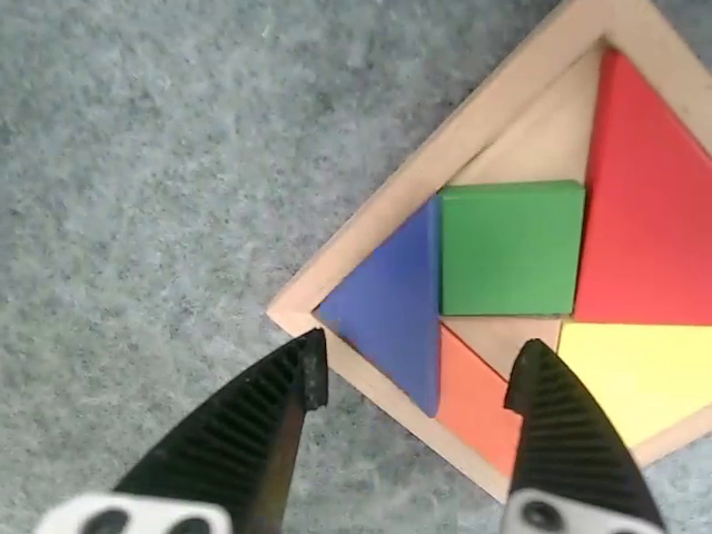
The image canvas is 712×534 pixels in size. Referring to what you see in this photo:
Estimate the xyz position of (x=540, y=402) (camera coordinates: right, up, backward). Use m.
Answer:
(0.035, -0.027, -0.102)

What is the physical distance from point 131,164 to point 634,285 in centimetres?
14.6

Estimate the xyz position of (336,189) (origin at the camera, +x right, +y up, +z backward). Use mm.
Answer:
(-9, 22, -142)

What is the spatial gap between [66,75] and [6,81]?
18 mm

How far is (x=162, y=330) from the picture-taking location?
170mm

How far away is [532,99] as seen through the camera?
124 millimetres

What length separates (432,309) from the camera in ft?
0.481

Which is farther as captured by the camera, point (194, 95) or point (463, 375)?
point (463, 375)

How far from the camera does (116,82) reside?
134 mm

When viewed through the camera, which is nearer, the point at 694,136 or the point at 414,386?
the point at 694,136

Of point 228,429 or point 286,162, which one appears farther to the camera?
point 286,162

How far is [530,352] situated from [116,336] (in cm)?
13.5

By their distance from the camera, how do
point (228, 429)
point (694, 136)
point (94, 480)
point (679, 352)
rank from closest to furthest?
point (228, 429) < point (694, 136) < point (679, 352) < point (94, 480)

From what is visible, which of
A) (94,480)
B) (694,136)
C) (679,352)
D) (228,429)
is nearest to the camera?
(228,429)

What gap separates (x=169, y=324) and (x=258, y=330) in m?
0.030

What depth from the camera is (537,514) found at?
0.073 metres

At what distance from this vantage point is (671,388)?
15.3cm

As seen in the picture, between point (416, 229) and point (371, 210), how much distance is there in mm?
14

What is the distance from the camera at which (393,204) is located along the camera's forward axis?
13.1 cm

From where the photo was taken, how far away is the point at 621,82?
118 mm

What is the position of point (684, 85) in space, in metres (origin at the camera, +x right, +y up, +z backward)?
(0.075, 0.043, -0.119)

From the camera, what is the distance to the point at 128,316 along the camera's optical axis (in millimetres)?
168

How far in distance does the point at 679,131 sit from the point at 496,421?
0.099 meters
